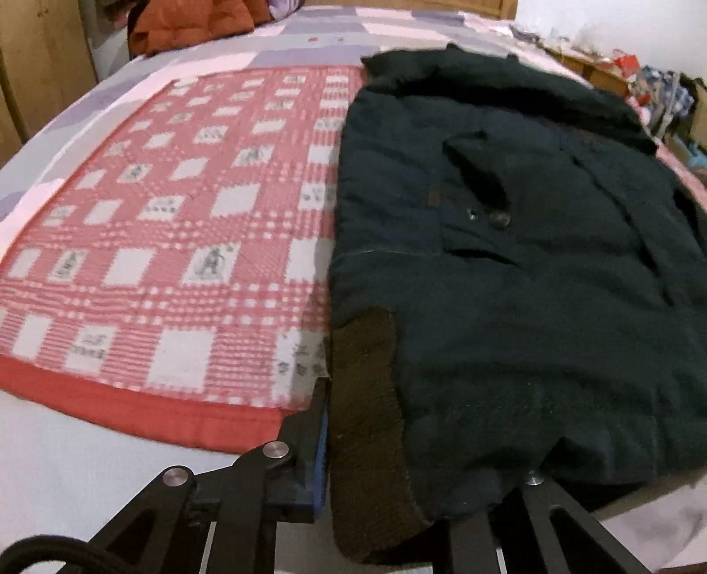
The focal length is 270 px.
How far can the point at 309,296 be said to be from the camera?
0.157 meters

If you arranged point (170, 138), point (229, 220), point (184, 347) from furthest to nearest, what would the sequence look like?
point (170, 138) > point (229, 220) > point (184, 347)

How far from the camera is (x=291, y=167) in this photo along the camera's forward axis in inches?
8.81

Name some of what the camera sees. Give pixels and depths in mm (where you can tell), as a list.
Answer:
- red-and-white checked blanket [168,230]: 179 mm
- brown ribbed knit band [367,424]
- round dark button [500,220]

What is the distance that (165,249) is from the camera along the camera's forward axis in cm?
16.9

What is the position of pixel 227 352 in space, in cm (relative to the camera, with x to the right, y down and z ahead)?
(-6.5, 3.3, 13.5)

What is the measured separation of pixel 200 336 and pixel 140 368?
4.5cm

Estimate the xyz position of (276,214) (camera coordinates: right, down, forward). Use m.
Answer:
(-0.053, -0.054, 0.192)

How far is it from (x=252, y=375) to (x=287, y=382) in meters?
0.018

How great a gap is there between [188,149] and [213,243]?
16.7 centimetres

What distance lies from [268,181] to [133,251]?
12.6 centimetres

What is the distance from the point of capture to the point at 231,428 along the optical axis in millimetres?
113

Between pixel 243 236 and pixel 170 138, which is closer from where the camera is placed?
pixel 243 236

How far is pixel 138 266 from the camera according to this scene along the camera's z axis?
0.523 ft

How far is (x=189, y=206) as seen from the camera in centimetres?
19.3

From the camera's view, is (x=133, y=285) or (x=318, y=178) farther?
(x=318, y=178)

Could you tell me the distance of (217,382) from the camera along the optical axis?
12.5 centimetres

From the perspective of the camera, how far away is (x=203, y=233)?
0.587ft
